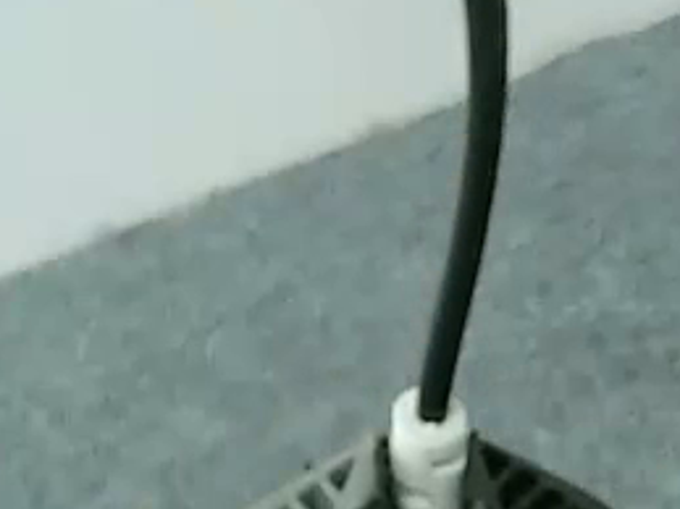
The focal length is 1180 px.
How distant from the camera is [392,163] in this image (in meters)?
0.512

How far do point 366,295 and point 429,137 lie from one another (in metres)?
0.117

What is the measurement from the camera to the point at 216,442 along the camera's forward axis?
15.15 inches

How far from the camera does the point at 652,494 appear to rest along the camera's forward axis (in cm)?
32.2

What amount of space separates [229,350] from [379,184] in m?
0.111

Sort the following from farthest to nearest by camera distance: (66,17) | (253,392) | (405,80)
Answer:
(405,80) → (66,17) → (253,392)

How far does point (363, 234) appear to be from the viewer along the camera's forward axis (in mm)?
470

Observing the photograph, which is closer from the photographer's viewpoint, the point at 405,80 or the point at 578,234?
the point at 578,234

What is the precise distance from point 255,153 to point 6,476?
18.5cm

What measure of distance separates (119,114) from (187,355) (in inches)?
4.64

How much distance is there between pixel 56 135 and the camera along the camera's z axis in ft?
1.601

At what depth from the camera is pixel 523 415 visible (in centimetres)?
36.1

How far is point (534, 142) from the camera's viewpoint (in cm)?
50.0

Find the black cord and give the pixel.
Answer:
[484,77]

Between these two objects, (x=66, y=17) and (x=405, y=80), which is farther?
(x=405, y=80)

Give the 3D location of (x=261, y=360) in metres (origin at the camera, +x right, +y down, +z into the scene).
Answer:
(-0.027, 0.037, 0.415)

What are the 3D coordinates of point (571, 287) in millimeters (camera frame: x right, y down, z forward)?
(81, 12, 410)

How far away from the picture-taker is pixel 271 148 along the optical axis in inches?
20.70
